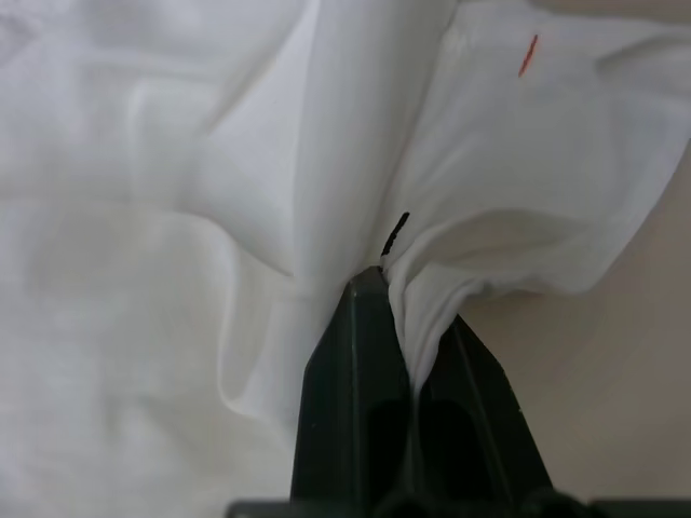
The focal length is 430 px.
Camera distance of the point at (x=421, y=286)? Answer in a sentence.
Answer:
The distance between the camera and the point at (x=421, y=286) comes out to 7.0 cm.
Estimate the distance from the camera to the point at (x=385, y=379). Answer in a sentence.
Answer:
In this image, the depth of the point at (x=385, y=379) is roughly 5.9 cm.
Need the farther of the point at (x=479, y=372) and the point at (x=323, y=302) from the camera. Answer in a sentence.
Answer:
Measured from the camera, the farther of the point at (x=479, y=372) and the point at (x=323, y=302) is the point at (x=323, y=302).
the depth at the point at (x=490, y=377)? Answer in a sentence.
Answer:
The camera depth at the point at (x=490, y=377) is 6.2 cm.
